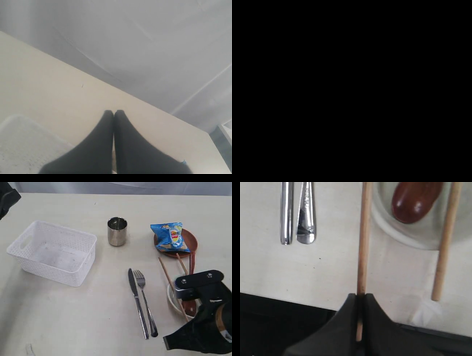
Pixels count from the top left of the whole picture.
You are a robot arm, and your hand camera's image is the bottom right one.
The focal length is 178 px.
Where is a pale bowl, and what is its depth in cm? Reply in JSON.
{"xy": [392, 231], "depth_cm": 14.3}
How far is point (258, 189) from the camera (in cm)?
18.4
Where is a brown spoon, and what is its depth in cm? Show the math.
Pixel: (416, 198)
Opposite edges: (391, 202), (433, 202)
Size in pixels = 433 - 391 = 42 px
Actual size: about 4.0 cm
Depth = focal length * actual size / size in pixels = 178 * 4.0 / 42 = 17.0 cm
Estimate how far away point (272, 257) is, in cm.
19.8
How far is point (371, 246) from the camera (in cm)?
19.9
